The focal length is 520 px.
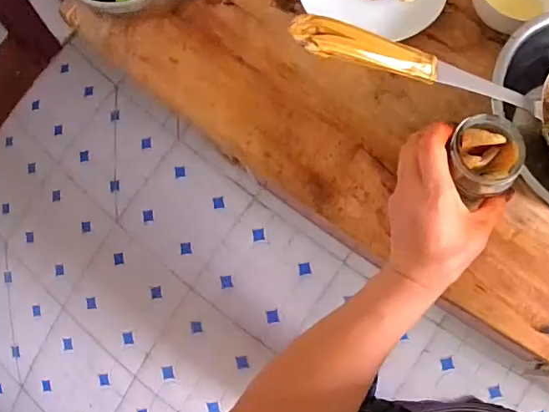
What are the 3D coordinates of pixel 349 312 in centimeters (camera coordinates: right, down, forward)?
(5.5, 8.0, 38.1)

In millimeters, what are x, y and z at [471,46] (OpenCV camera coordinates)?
(219, -188, 542)

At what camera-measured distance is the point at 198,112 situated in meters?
0.57

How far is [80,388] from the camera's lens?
141.3cm

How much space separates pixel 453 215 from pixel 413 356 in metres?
0.99

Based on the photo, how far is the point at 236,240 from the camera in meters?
1.42

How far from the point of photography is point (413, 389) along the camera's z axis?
1.22 meters

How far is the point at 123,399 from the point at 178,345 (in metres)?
0.25

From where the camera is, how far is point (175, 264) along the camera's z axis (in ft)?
4.70

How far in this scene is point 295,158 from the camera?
1.751ft

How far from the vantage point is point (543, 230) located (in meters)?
0.48

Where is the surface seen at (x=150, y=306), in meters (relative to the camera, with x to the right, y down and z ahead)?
(-0.369, 0.273, 1.421)

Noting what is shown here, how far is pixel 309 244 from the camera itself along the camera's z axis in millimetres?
1401

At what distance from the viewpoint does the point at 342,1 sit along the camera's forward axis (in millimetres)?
557
